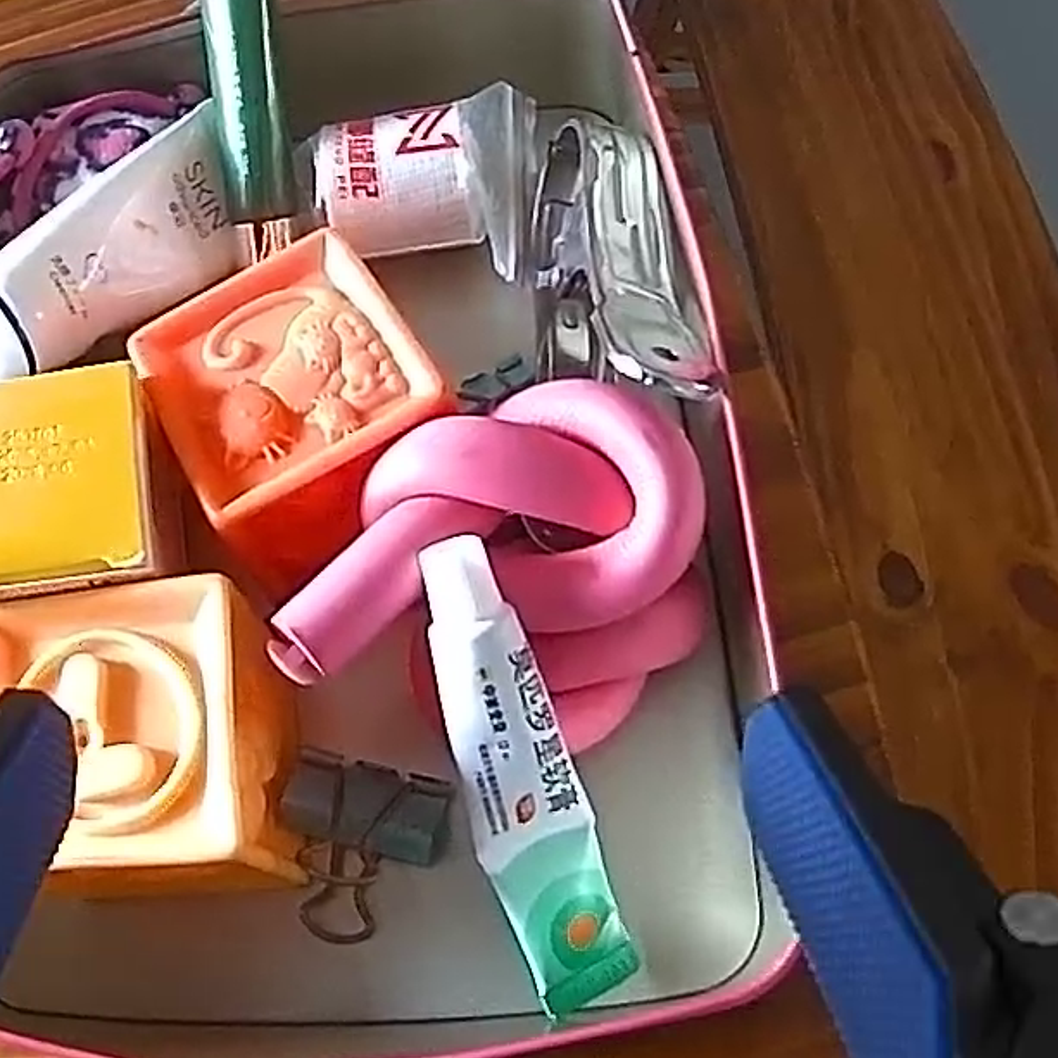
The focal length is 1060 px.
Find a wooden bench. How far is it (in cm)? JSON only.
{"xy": [931, 314], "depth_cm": 57.6}
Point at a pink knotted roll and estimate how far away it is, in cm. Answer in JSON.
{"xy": [556, 506], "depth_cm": 18.6}
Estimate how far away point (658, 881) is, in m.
0.193
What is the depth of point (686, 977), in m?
0.182
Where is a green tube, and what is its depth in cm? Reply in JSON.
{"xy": [235, 21], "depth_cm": 23.5}
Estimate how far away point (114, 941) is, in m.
0.203
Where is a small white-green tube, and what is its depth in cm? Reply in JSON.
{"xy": [525, 763], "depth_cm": 18.0}
